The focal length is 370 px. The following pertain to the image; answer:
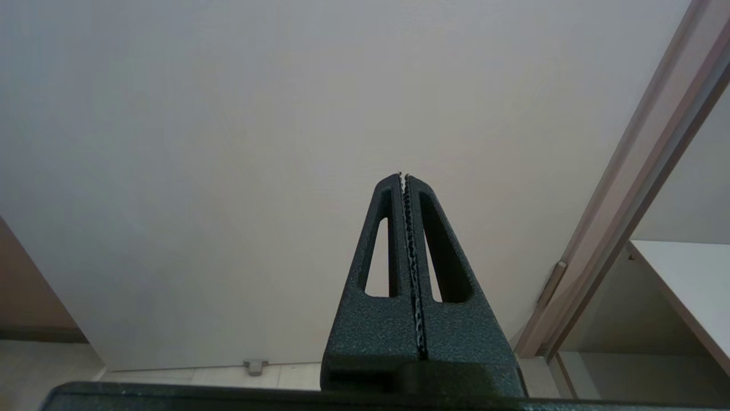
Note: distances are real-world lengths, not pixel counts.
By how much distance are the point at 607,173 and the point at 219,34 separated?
22.05 inches

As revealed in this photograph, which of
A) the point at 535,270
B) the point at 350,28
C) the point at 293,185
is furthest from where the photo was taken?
the point at 535,270

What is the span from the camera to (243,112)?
0.464 metres

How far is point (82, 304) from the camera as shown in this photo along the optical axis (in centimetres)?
67.2

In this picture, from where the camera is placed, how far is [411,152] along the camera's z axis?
0.511 meters

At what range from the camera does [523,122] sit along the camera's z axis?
490mm

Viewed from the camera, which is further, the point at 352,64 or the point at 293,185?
the point at 293,185

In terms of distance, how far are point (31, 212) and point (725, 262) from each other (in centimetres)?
106.6

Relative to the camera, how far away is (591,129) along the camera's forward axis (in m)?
0.500

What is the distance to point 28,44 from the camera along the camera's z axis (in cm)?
40.7

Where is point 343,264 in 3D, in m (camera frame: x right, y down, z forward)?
(-0.035, 0.098, 0.640)

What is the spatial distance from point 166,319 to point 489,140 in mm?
665

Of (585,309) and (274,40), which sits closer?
(274,40)

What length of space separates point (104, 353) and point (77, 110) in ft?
1.868

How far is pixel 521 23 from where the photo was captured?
1.364ft

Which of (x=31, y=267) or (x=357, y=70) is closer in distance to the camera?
(x=357, y=70)

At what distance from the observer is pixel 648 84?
0.464 metres

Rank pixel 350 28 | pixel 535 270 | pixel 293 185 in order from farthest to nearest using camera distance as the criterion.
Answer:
pixel 535 270 > pixel 293 185 > pixel 350 28

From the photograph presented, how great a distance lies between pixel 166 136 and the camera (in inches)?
18.86

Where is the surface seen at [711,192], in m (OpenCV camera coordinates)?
(0.508, -0.022, 0.530)

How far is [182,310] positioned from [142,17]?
508 mm

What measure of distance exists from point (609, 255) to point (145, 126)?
0.740 meters

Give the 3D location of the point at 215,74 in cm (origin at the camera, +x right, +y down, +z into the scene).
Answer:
(-17.4, -15.7, 43.4)
